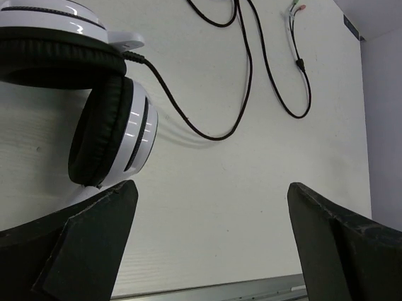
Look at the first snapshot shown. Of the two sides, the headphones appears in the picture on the left.
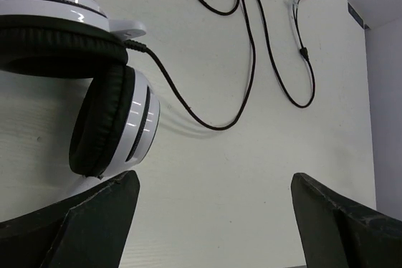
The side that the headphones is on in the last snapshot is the left.
